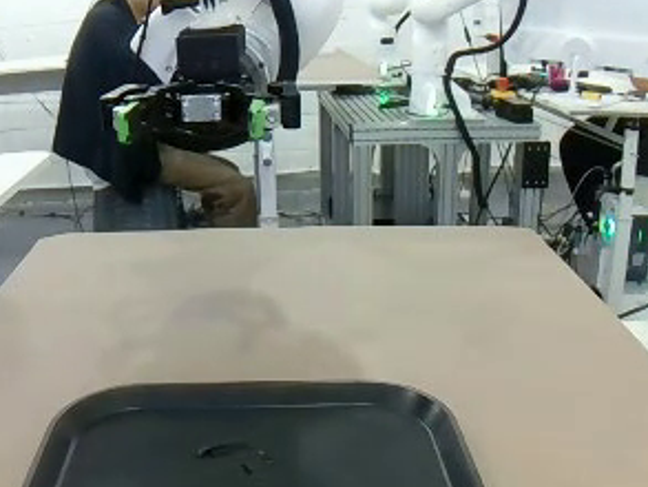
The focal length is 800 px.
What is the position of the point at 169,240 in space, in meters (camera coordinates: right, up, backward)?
(-0.177, 0.005, -0.903)

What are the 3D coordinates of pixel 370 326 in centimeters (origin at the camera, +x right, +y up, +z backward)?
(4.1, -7.1, -68.7)

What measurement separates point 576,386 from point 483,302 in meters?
0.170

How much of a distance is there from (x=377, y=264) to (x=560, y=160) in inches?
97.36

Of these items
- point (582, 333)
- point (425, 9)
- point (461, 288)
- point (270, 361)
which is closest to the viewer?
point (270, 361)

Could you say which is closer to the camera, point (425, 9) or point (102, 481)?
point (102, 481)

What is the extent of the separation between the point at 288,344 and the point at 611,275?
245.1 cm

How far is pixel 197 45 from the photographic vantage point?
630mm

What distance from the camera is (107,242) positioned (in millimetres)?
888

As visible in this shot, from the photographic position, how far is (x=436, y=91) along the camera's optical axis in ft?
8.368

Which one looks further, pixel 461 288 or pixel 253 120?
pixel 461 288

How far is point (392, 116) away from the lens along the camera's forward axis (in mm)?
2619

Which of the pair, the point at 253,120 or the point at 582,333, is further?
the point at 582,333

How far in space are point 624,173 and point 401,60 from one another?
3.144 feet

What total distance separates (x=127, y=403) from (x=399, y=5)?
99.07 inches

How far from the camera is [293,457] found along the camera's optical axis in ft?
1.604

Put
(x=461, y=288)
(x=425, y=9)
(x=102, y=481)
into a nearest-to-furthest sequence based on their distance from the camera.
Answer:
(x=102, y=481)
(x=461, y=288)
(x=425, y=9)

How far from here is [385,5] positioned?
282.5 centimetres

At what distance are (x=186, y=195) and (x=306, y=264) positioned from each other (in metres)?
1.929

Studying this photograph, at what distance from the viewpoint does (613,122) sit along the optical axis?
2.809 meters

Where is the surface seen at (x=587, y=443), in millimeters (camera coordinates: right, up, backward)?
(182, -132, -514)

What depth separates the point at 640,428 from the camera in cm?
53.2

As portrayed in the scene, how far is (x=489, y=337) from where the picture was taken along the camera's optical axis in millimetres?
672
